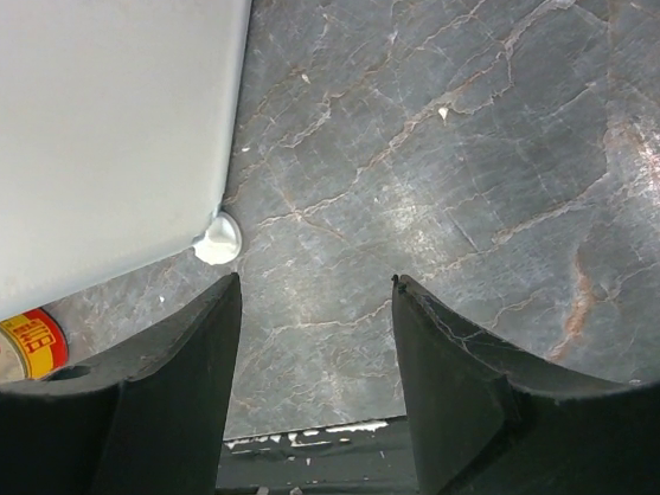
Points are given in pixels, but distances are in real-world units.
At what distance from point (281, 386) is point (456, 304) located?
143mm

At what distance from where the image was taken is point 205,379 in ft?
0.344

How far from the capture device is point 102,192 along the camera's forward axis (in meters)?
0.213

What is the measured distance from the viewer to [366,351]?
283mm

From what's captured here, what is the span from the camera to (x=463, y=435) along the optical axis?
8.1 cm

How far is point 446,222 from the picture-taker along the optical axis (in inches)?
9.39

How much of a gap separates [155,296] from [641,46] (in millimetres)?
338

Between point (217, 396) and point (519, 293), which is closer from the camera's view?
point (217, 396)

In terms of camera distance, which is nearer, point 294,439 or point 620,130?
point 620,130

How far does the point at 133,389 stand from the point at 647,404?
6.2cm

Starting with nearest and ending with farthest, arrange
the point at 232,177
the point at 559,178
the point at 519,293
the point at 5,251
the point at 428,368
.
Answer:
the point at 428,368 → the point at 5,251 → the point at 559,178 → the point at 519,293 → the point at 232,177

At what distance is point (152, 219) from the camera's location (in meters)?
0.248

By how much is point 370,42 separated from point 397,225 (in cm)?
9.5

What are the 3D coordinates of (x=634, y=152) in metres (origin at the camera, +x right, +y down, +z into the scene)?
(0.127, -0.040, 0.193)

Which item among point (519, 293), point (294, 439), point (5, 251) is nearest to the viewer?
point (5, 251)

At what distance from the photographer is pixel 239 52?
0.260 metres

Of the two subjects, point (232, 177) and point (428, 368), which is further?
point (232, 177)

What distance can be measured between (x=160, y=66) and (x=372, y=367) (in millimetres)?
203

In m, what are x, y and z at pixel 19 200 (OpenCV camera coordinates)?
(-0.123, -0.019, 0.179)

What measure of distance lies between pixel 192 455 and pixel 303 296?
7.86 inches

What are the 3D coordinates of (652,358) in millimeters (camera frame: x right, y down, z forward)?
(146, 50, 211)

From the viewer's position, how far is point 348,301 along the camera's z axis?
27.9 cm

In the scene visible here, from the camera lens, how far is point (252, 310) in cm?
31.8
